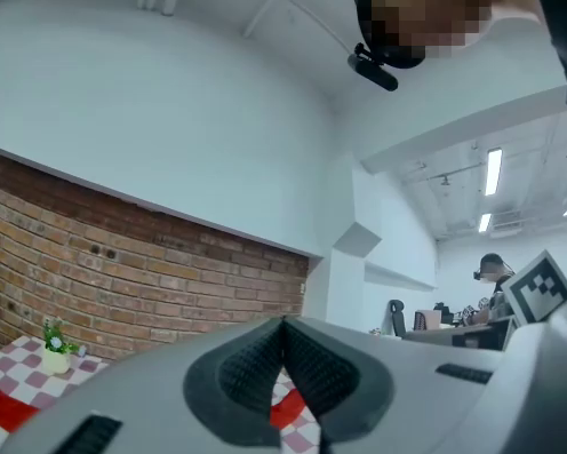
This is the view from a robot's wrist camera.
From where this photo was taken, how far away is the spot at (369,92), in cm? About 125.1 centimeters.
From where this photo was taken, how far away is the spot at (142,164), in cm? About 54.0 centimeters.
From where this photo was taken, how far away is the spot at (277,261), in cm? About 101.3 centimeters.
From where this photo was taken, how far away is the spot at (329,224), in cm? About 110.4 centimeters.
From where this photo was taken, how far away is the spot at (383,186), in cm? About 202.5 centimeters.
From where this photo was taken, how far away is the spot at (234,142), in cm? About 81.9 centimeters.
